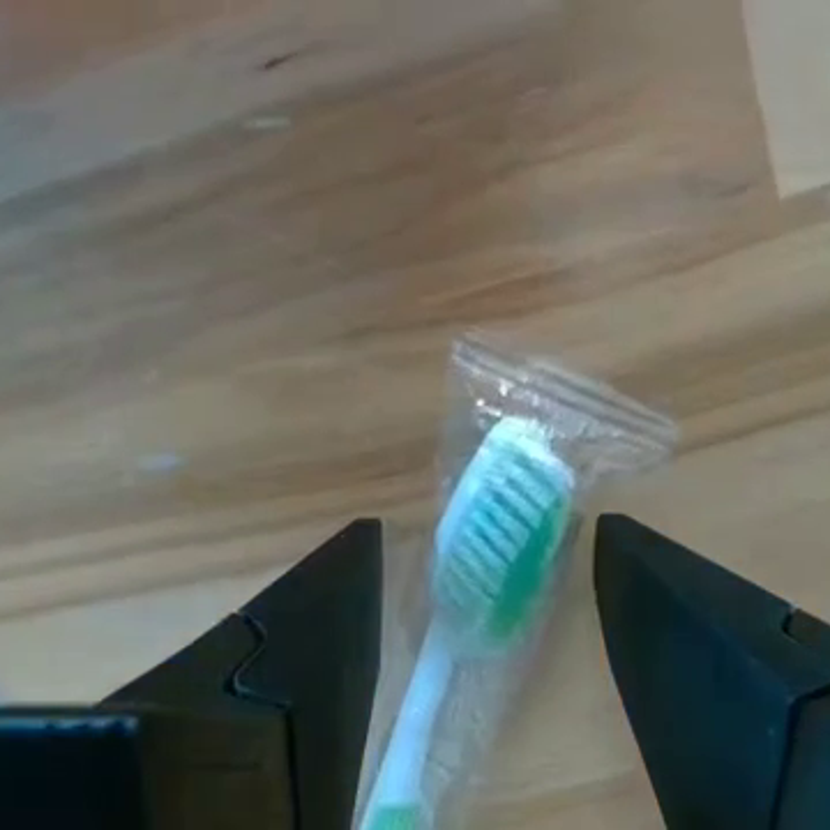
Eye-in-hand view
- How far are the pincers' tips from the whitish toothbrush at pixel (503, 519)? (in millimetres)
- I estimate 4mm.
